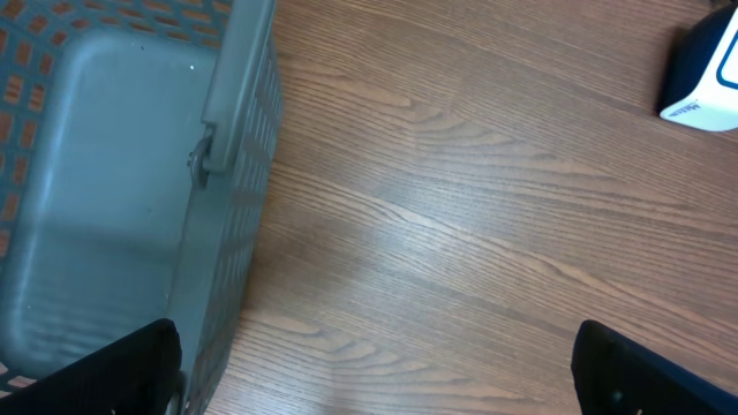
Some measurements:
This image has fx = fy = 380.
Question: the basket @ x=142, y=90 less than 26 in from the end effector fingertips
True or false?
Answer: True

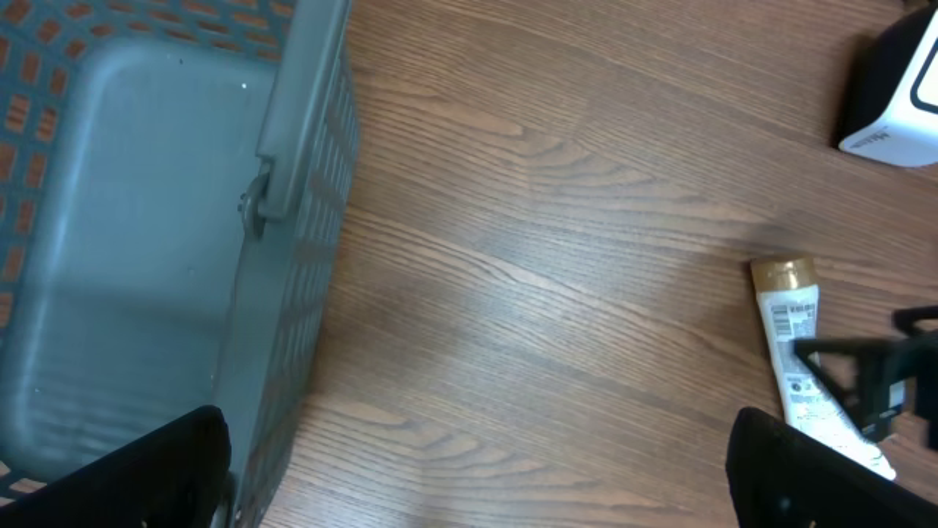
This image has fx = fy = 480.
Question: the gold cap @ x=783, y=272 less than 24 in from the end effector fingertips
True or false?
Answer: True

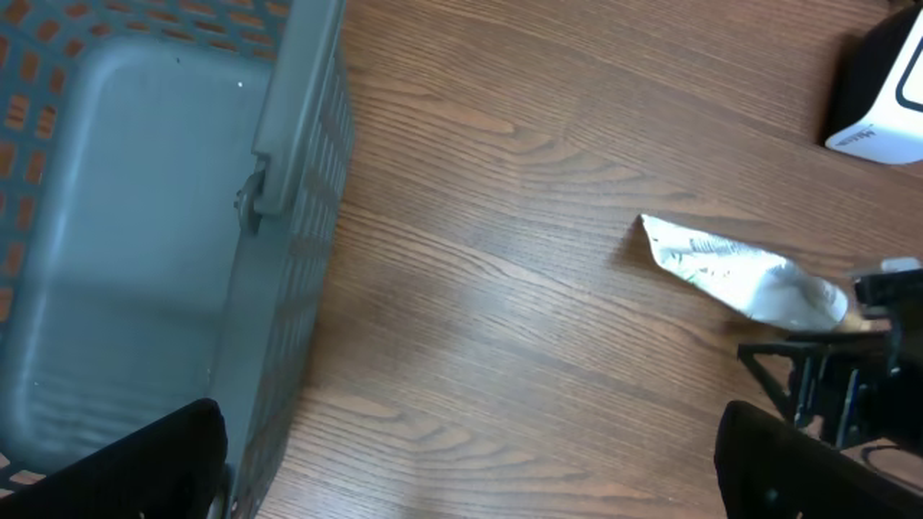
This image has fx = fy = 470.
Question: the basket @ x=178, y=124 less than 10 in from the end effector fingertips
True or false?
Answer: False

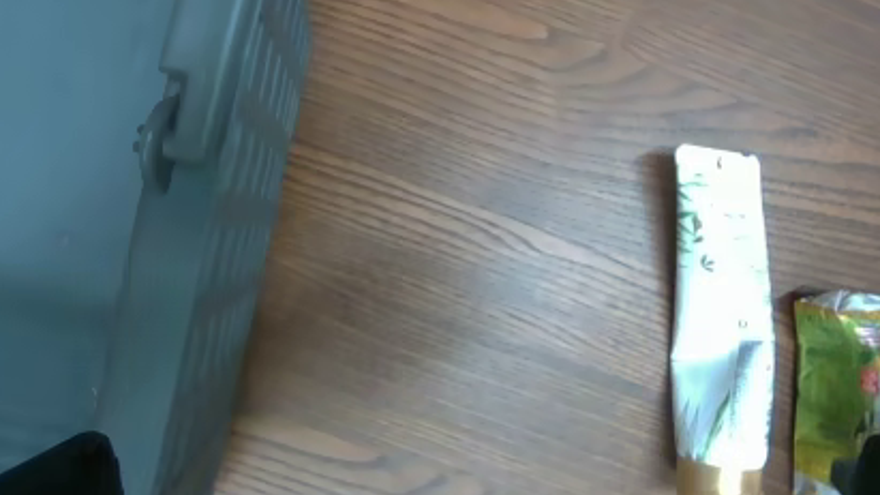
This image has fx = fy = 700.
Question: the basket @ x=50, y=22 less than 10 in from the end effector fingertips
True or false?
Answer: False

